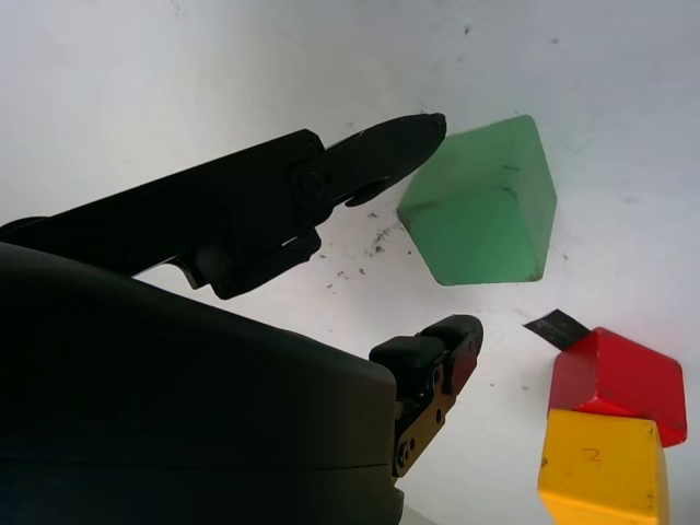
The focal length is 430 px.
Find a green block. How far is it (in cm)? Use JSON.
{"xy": [477, 207], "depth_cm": 15.6}
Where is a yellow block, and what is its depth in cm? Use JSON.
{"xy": [604, 464], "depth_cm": 20.4}
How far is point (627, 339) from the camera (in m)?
0.243
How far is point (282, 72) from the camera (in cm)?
21.2
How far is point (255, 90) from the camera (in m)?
0.227
